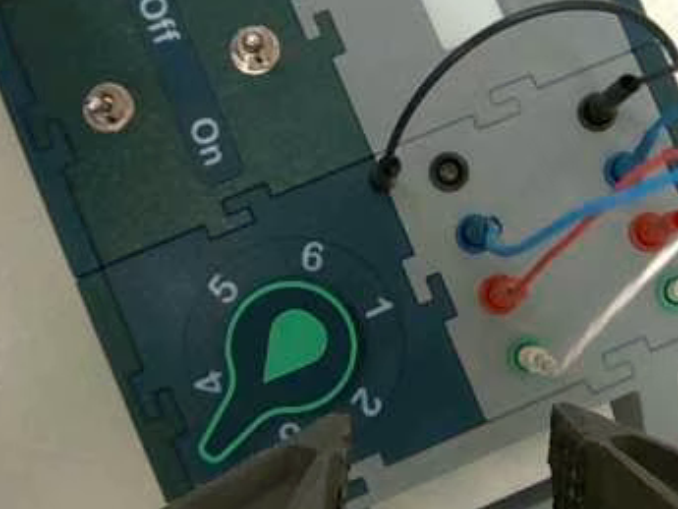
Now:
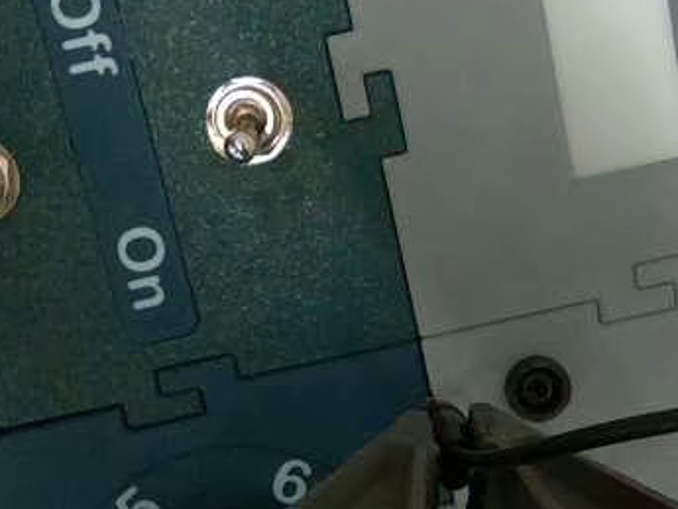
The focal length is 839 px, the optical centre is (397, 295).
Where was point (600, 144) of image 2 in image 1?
[453, 28]
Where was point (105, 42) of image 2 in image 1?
[171, 23]
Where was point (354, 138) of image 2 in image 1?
[315, 49]
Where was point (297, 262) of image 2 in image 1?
[294, 123]
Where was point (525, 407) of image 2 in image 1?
[443, 184]
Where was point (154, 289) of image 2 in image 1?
[215, 153]
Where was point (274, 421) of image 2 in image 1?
[296, 220]
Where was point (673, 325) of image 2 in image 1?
[521, 122]
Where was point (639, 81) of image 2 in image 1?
out of view
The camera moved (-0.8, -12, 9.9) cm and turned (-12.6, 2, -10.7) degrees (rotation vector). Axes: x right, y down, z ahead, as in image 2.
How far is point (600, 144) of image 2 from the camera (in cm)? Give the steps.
Same point in image 1: (453, 28)
Lens distortion: small
With the camera's turn undone = (453, 28) rotated by (12.6, -2, 10.7) degrees = (500, -178)
Shift in y = -178 - 144 = -322 px
Pixels from centre = -178 - 295 = -473 px
Depth = (focal length * move down - pixels from centre * move ahead) / shift = (839 * (-12) - (-473) * 9.9) / (-322) = (-10068 - (-4682.7)) / (-322) = -5385.3 / (-322) = 16.7 cm
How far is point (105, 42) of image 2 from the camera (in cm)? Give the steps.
Same point in image 1: (171, 23)
Lens distortion: small
With the camera's turn undone = (171, 23) rotated by (12.6, -2, 10.7) degrees = (192, -250)
Shift in y = -250 - 42 = -292 px
Pixels from centre = -250 - 295 = -545 px
Depth = (focal length * move down - pixels from centre * move ahead) / shift = (839 * (-12) - (-545) * 9.9) / (-292) = (-10068 - (-5395.5)) / (-292) = -4672.5 / (-292) = 16.0 cm
